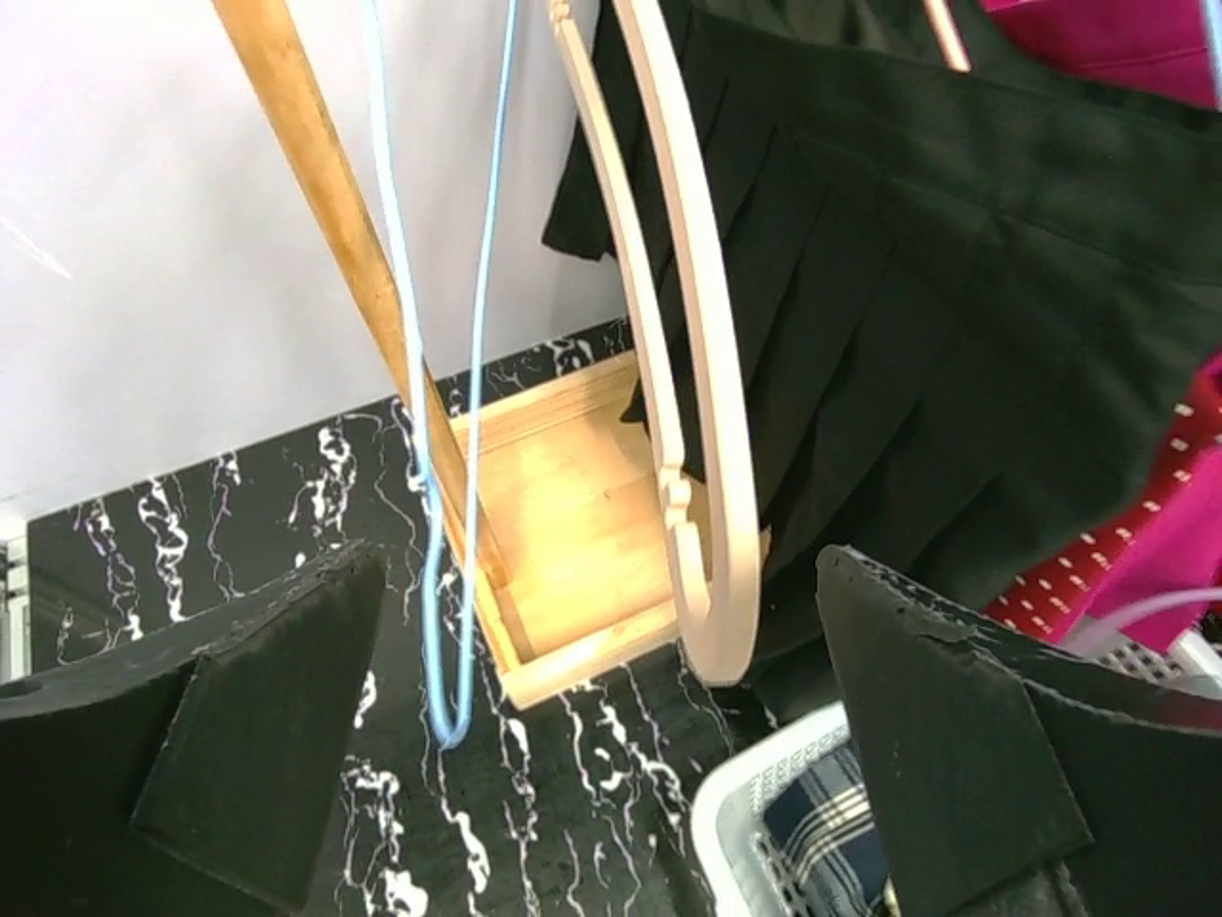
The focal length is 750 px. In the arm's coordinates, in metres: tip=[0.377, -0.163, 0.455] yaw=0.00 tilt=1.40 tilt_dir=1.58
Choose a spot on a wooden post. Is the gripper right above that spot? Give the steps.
Wooden post: at (308, 123)
Spot straight below the gripper: (621, 810)
Offset right in the image ≈ -0.088 m
Offset up in the image ≈ 0.132 m
Image right, in the arm's axes = (cos(yaw), sin(yaw)) = (cos(0.00), sin(0.00)) = (1.000, 0.000)
Image up, in the arm's axes = (-sin(yaw), cos(yaw)) = (0.000, 1.000)
Move = offset right × image right + offset up × image up = -0.088 × (1.000, 0.000) + 0.132 × (0.000, 1.000) = (-0.088, 0.132) m
Target = tip + move = (0.377, -0.163) + (-0.088, 0.132) = (0.289, -0.031) m
Distance to move = √((-0.088)² + 0.132²) = 0.159 m
Lined up (within 0.02 m)? 0.159 ≥ 0.02, so no
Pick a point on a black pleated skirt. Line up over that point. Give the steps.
Black pleated skirt: at (974, 258)
Spot straight below the gripper: (621, 810)
Offset right in the image ≈ 0.120 m
Offset up in the image ≈ 0.126 m
Image right, in the arm's axes = (cos(yaw), sin(yaw)) = (cos(0.00), sin(0.00)) = (1.000, 0.000)
Image up, in the arm's axes = (-sin(yaw), cos(yaw)) = (0.000, 1.000)
Move = offset right × image right + offset up × image up = 0.120 × (1.000, 0.000) + 0.126 × (0.000, 1.000) = (0.120, 0.126) m
Target = tip + move = (0.377, -0.163) + (0.120, 0.126) = (0.497, -0.037) m
Distance to move = √(0.120² + 0.126²) = 0.174 m
Already lined up (within 0.02 m)? 0.174 ≥ 0.02, so no
